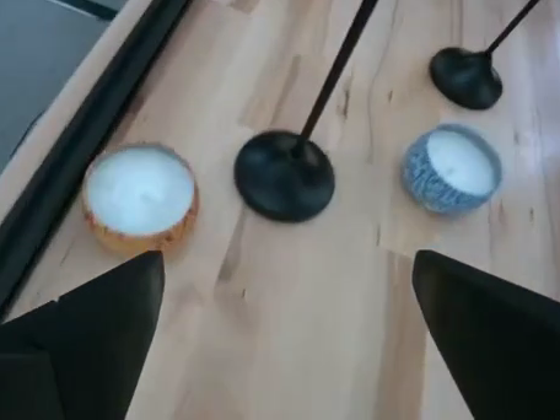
For a two-finger grasp, how wide is the blue-patterned candle at pixel (451, 162)?
Answer:
around 6 cm
Depth reading at the blue-patterned candle at pixel (451, 162)?
Answer:
around 28 cm
